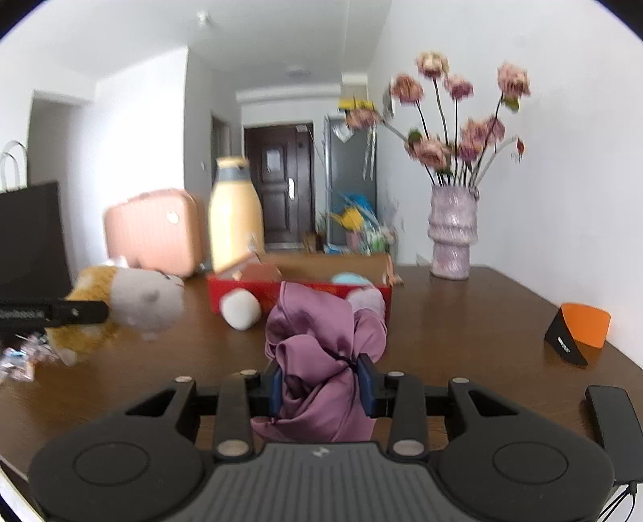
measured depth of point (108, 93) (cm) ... 224.5
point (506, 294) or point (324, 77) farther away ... point (324, 77)
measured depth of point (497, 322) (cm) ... 47.9
